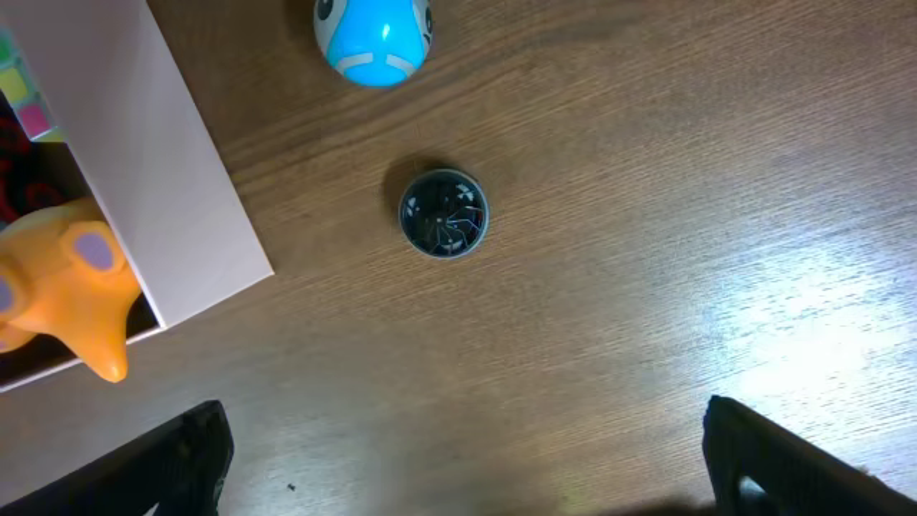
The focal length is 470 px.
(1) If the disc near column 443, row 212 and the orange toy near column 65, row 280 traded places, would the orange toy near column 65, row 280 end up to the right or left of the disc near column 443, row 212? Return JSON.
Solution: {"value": "right"}
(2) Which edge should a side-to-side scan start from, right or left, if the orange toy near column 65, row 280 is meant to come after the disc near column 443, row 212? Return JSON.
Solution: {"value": "right"}
